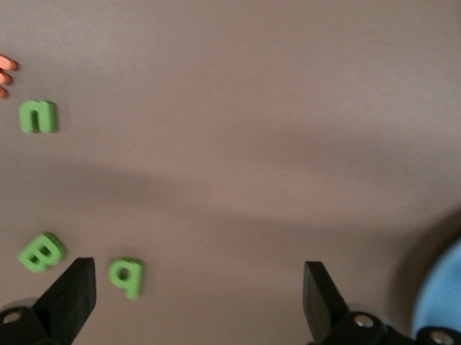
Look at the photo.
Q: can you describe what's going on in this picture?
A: a few colorful letter-shaped pieces are scattered on the left side of a plain brownish surface. two black gripper fingers poke in from the bottom, and part of a rounded blue object shows at the lower right.
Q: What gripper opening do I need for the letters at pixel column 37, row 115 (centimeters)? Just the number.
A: 2.7
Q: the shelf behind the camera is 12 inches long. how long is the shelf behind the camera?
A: 12 inches
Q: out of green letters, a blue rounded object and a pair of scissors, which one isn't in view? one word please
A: scissors
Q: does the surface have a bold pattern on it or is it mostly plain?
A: it's mostly plain, with just some soft shadows and a slight sheen across it.
